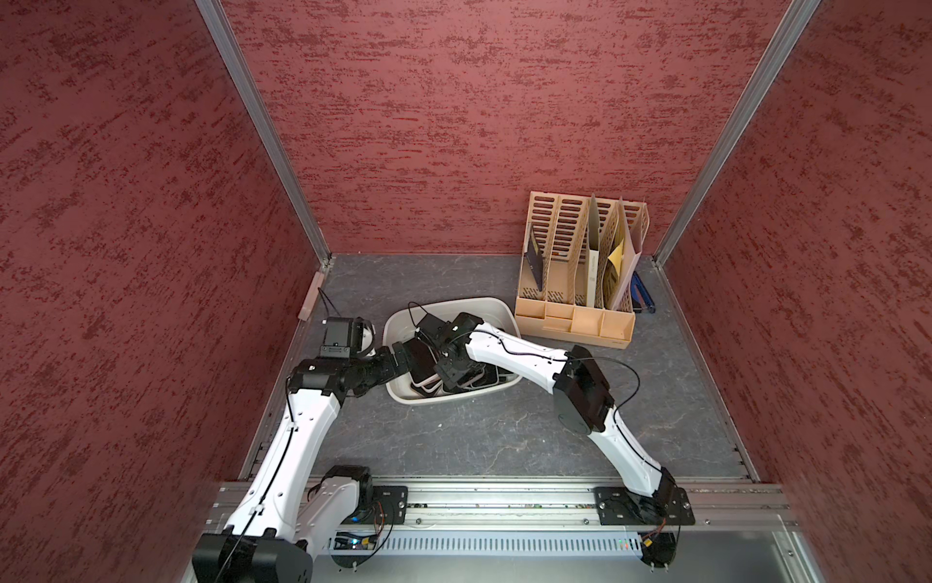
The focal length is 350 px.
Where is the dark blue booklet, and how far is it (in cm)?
(533, 255), 112.0 cm
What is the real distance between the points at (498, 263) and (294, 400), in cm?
84.1
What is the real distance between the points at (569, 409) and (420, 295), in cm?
67.7
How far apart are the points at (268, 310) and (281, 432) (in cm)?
57.9
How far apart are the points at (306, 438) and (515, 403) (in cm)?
55.8
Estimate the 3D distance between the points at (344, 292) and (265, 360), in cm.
29.7
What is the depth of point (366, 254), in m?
1.25
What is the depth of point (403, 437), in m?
0.85
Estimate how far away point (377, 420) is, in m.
0.87
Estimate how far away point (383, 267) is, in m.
1.20
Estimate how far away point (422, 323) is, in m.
0.74
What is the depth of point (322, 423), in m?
0.49
